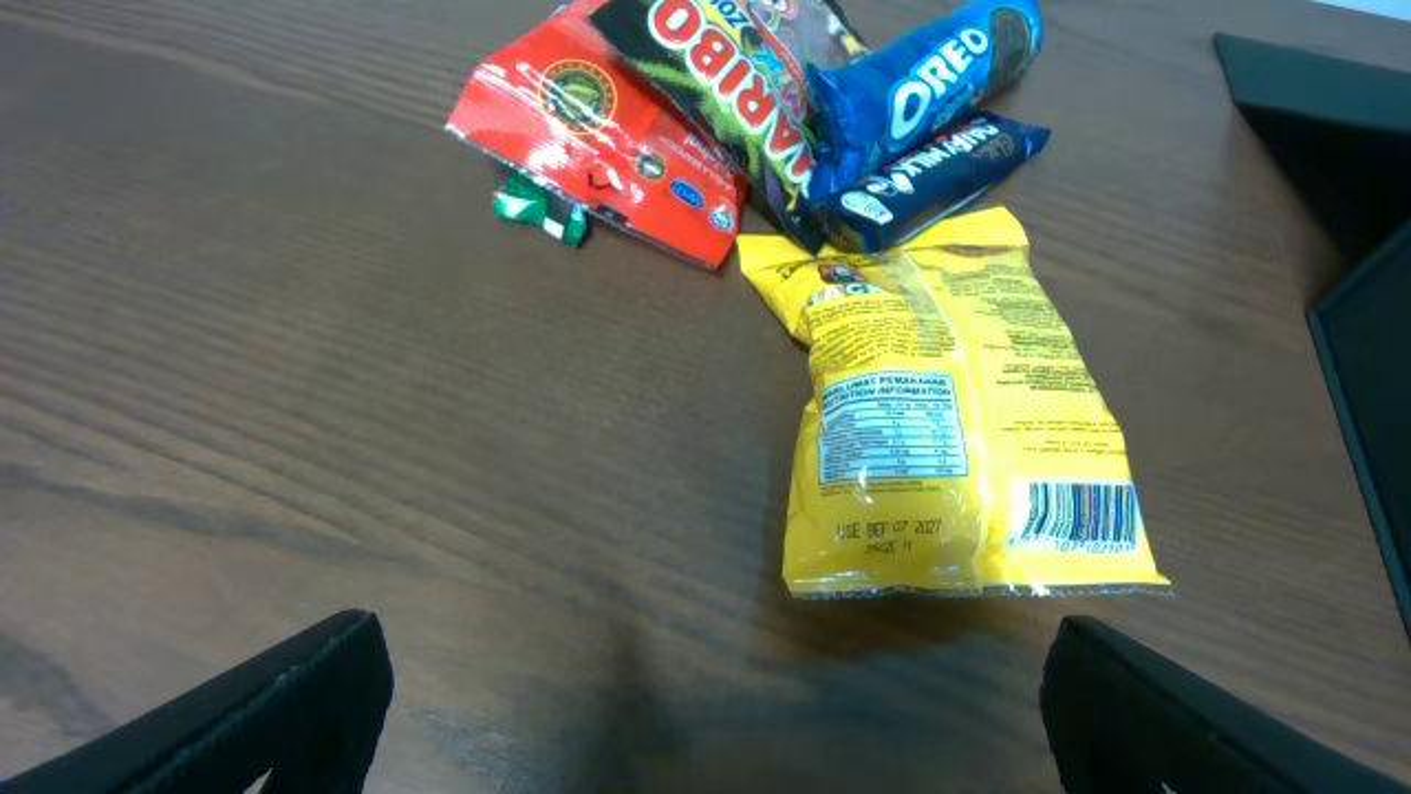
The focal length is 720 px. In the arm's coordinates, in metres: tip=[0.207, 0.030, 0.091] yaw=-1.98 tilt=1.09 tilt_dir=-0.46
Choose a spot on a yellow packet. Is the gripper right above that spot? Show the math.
Yellow packet: pixel (962, 495)
Going straight down, the gripper lands at: (666, 774)
Offset right in the image ≈ 0.076 m
Offset up in the image ≈ 0.064 m
Image right, in the arm's axes = (cos(yaw), sin(yaw)) = (cos(-1.98), sin(-1.98)) = (-0.398, -0.917)
Image up, in the arm's axes = (-sin(yaw), cos(yaw)) = (0.917, -0.398)
Move = offset right × image right + offset up × image up = 0.076 × (-0.398, -0.917) + 0.064 × (0.917, -0.398) = (0.028, -0.095) m
Goal = tip + move = (0.207, 0.030) + (0.028, -0.095) = (0.235, -0.065) m
Length of the move = √(0.028² + (-0.095)²) = 0.099 m
Lined up (within 0.02 m)? 0.099 ≥ 0.02, so no
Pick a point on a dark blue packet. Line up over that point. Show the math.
Dark blue packet: pixel (922, 188)
Going straight down, the gripper lands at: (666, 774)
Offset right in the image ≈ 0.091 m
Offset up in the image ≈ 0.206 m
Image right, in the arm's axes = (cos(yaw), sin(yaw)) = (cos(-1.98), sin(-1.98)) = (-0.398, -0.917)
Image up, in the arm's axes = (-sin(yaw), cos(yaw)) = (0.917, -0.398)
Move = offset right × image right + offset up × image up = 0.091 × (-0.398, -0.917) + 0.206 × (0.917, -0.398) = (0.153, -0.165) m
Goal = tip + move = (0.207, 0.030) + (0.153, -0.165) = (0.360, -0.135) m
Length of the move = √(0.153² + (-0.165)²) = 0.225 m
Lined up before moving (within 0.02 m)? 0.225 ≥ 0.02, so no
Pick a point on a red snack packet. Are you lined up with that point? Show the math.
Red snack packet: pixel (556, 111)
Going straight down, the gripper lands at: (666, 774)
Offset right in the image ≈ -0.053 m
Offset up in the image ≈ 0.212 m
Image right, in the arm's axes = (cos(yaw), sin(yaw)) = (cos(-1.98), sin(-1.98)) = (-0.398, -0.917)
Image up, in the arm's axes = (-sin(yaw), cos(yaw)) = (0.917, -0.398)
Move = offset right × image right + offset up × image up = -0.053 × (-0.398, -0.917) + 0.212 × (0.917, -0.398) = (0.215, -0.036) m
Goal = tip + move = (0.207, 0.030) + (0.215, -0.036) = (0.422, -0.006) m
Length of the move = √(0.215² + (-0.036)²) = 0.218 m
Lined up (within 0.02 m)? 0.218 ≥ 0.02, so no
